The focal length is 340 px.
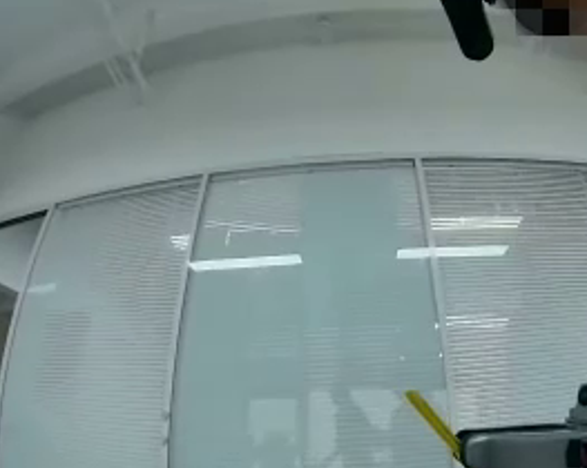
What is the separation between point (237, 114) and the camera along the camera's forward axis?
2.17 meters

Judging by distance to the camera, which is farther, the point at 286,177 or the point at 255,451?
the point at 286,177

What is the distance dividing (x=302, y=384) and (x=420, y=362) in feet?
1.52

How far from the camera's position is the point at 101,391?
54.32 inches

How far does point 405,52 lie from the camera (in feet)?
7.49

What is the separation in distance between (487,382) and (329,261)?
829 mm

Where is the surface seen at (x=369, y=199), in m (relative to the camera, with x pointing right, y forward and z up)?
(0.357, 1.609, 0.173)

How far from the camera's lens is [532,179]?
1.51 m

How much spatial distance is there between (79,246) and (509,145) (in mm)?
2491

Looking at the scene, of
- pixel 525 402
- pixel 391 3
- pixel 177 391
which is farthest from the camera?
pixel 391 3

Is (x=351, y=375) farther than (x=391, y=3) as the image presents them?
No

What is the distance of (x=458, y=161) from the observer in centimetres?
164.7

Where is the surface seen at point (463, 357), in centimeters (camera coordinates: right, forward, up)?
(63.7, 110.4, -46.2)

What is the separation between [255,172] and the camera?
185.9 cm

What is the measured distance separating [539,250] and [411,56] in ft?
5.47

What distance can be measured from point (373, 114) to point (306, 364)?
1.46m

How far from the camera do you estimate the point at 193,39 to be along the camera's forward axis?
2.48 metres

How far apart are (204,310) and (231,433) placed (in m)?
0.54

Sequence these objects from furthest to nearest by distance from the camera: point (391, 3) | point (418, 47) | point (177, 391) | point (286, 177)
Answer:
point (418, 47)
point (391, 3)
point (286, 177)
point (177, 391)

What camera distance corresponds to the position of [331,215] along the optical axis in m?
1.60

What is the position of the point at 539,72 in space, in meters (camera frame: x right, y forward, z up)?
(1.681, 2.004, 1.284)

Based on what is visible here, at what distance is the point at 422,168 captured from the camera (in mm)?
1660

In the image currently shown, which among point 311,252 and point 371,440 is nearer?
point 371,440
